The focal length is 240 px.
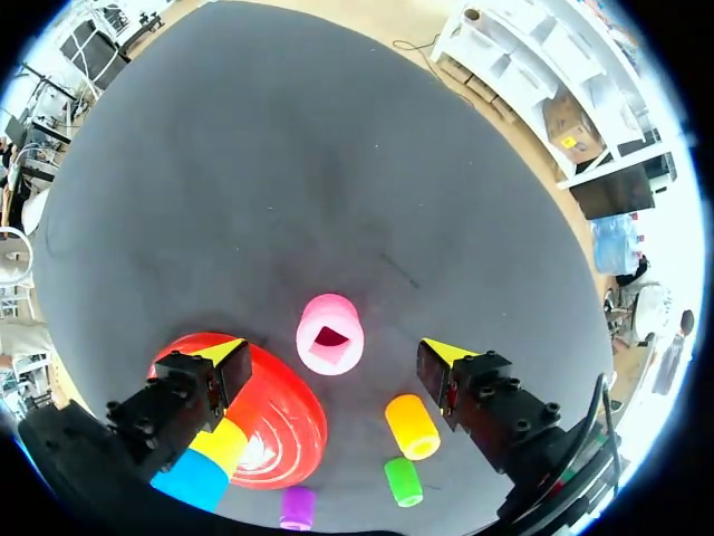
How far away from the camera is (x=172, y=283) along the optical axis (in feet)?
0.52

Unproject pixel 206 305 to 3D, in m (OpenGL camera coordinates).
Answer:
(-0.106, -0.034, -0.159)

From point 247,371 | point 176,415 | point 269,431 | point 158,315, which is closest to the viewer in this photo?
point 176,415

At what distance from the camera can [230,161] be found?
16.0 cm

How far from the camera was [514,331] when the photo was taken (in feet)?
0.54

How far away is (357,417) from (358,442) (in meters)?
0.03

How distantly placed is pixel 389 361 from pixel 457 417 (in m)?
0.10

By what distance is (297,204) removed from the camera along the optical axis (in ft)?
0.53

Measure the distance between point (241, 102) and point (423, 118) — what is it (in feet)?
0.52

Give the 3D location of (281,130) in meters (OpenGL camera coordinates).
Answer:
(-0.048, 0.103, -0.161)

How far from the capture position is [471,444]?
16.4 cm

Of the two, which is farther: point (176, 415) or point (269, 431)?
point (269, 431)

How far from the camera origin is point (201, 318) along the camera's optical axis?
0.521ft

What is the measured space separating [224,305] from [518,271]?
0.24 meters

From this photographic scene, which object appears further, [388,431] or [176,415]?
[388,431]

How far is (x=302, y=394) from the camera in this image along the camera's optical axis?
0.15m

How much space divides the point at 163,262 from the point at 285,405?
0.15m

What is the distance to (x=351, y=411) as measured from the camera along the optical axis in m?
0.16

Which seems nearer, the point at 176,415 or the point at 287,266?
the point at 176,415

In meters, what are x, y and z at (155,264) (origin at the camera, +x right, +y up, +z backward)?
(-0.163, -0.003, -0.157)

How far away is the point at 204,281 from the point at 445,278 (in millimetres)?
183

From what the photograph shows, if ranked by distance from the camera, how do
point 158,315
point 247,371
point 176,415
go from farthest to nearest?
point 158,315
point 247,371
point 176,415

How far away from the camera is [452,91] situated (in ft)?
0.54
